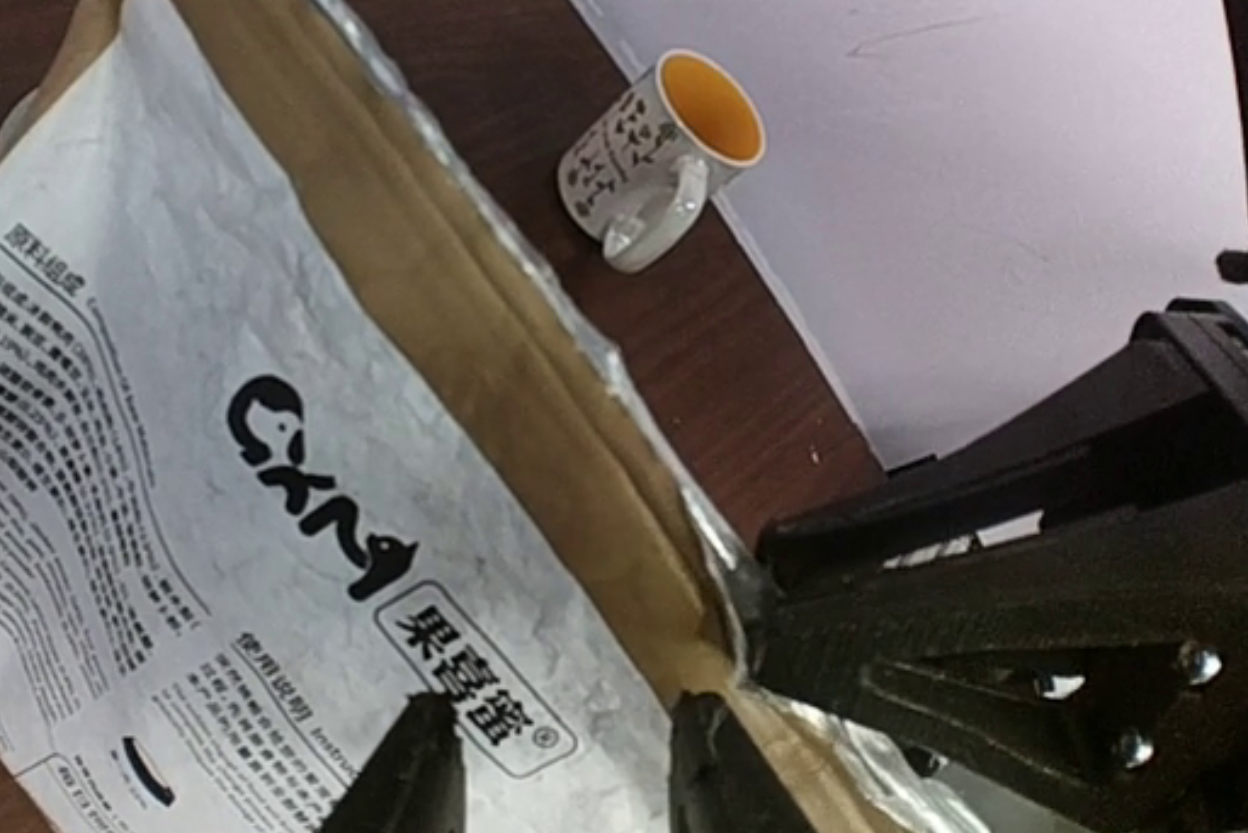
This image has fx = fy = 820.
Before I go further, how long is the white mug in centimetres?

14.1

